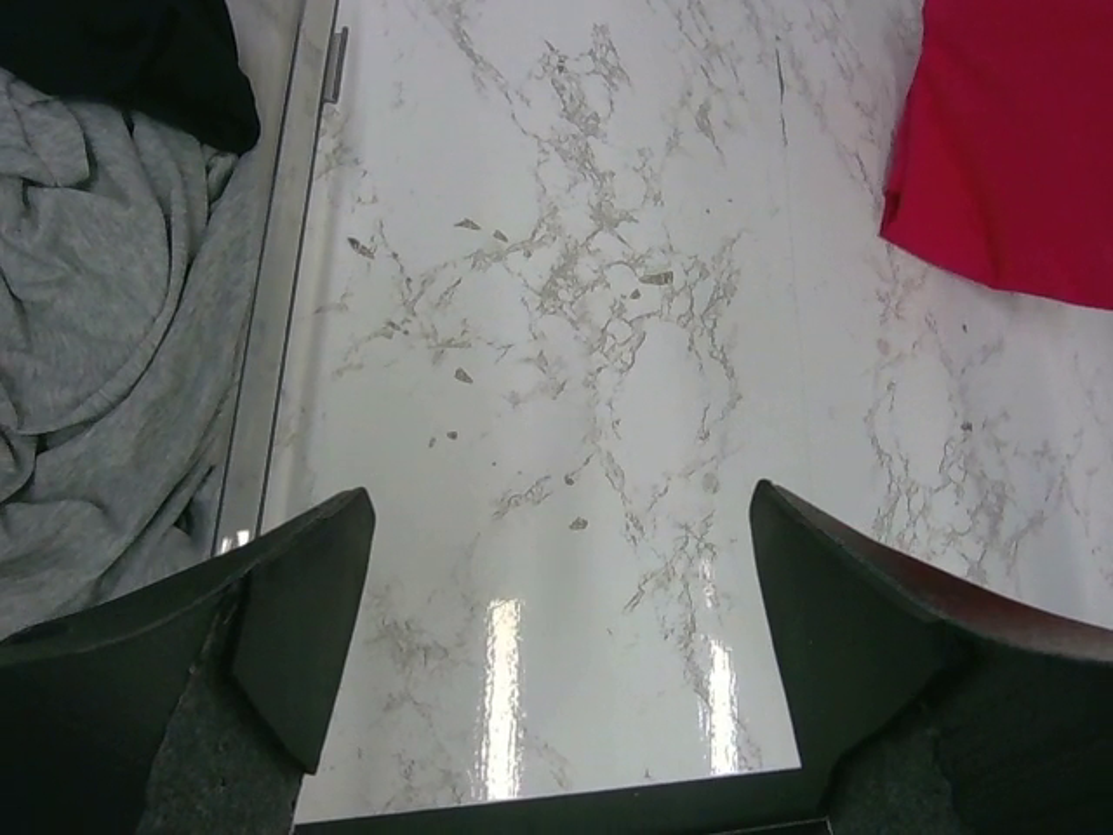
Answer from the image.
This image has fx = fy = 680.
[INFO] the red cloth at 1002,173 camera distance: 20.3 inches
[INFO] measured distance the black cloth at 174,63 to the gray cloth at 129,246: 3.4 inches
